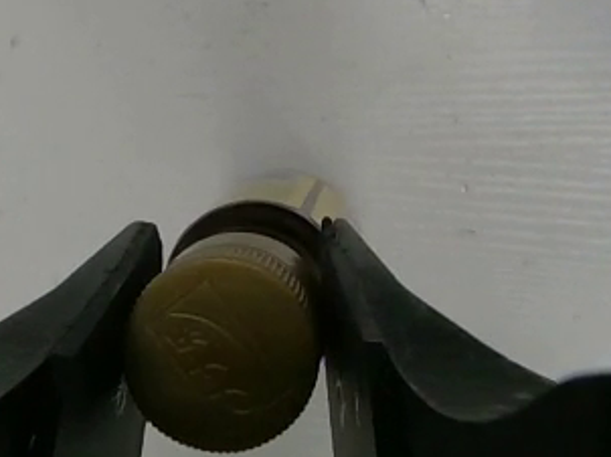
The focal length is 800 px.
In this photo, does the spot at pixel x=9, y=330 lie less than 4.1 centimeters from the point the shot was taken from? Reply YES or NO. NO
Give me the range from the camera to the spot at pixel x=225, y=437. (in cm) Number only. 11.1
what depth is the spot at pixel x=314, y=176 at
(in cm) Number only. 26.6
